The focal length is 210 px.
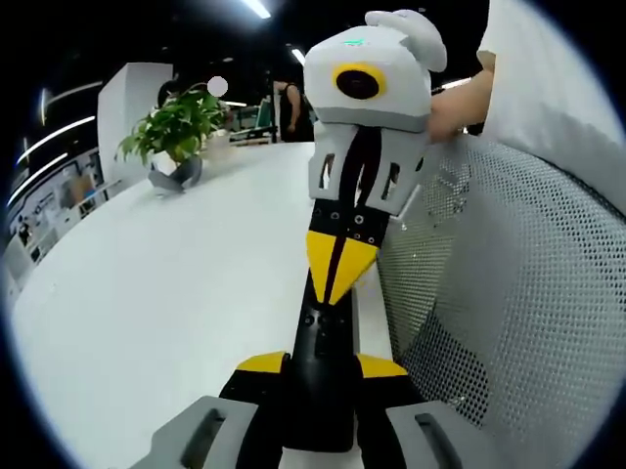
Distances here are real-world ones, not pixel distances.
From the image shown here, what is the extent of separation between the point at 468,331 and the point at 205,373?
19.0 cm

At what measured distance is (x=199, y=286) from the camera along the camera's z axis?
0.18 meters

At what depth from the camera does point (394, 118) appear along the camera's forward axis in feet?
0.34

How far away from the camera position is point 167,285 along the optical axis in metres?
0.18

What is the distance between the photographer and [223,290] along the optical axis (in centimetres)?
17.8

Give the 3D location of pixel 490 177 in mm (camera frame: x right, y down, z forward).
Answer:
(145, -65, 127)

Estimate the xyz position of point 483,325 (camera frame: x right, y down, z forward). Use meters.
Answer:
(0.111, 0.051, 0.104)

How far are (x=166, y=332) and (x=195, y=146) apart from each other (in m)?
0.55

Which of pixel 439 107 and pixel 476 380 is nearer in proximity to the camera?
pixel 476 380

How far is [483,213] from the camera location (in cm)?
13.0

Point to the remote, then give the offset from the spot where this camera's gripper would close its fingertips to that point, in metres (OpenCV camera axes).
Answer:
(328,342), offset (0.006, 0.010, 0.005)

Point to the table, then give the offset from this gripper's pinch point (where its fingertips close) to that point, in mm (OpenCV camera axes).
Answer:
(176,293), offset (-147, -8, 44)

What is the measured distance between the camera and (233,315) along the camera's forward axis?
156mm

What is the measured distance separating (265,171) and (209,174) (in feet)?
0.62

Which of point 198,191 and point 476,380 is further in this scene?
point 198,191

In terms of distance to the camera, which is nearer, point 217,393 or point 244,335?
point 217,393

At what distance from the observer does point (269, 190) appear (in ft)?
1.36

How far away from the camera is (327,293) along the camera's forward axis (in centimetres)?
14.9

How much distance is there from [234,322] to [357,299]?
10.5 centimetres
